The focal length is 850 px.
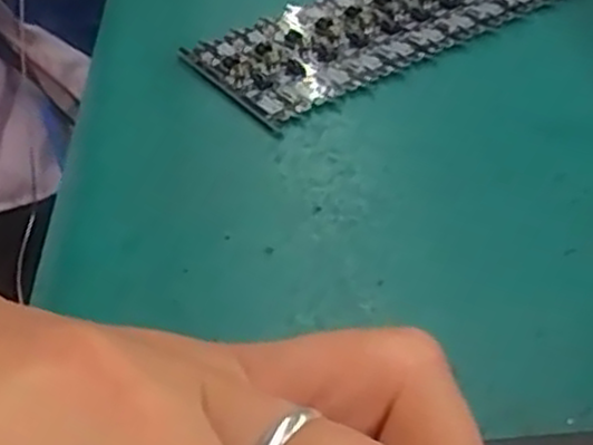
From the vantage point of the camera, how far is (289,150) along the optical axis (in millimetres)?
310

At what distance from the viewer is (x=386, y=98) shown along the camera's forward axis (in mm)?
331

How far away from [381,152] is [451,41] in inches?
3.09

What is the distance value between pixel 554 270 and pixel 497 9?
6.13 inches

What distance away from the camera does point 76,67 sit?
748 mm

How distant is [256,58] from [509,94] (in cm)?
10.3

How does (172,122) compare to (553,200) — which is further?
(172,122)

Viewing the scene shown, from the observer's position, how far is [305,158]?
305 millimetres

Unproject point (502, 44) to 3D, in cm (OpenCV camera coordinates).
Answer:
(8.3, -7.3, 35.4)

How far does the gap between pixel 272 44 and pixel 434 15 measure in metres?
0.071

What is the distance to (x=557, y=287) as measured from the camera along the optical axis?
24.8cm

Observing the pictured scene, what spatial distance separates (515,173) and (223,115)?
0.115 metres

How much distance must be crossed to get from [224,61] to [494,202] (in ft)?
0.450

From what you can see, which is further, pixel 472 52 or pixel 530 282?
pixel 472 52

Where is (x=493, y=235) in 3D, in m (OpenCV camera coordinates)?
(0.060, 0.004, 0.269)

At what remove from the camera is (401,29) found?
1.194 ft

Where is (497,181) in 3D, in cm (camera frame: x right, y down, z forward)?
(6.5, -1.4, 28.6)

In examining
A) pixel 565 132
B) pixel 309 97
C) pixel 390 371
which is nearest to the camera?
pixel 390 371

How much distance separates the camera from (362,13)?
1.228 feet

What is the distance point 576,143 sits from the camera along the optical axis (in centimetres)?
29.8

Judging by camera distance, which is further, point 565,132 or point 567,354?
point 565,132

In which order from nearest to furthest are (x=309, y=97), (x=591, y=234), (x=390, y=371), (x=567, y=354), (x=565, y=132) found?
(x=390, y=371), (x=567, y=354), (x=591, y=234), (x=565, y=132), (x=309, y=97)

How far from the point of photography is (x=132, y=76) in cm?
36.4
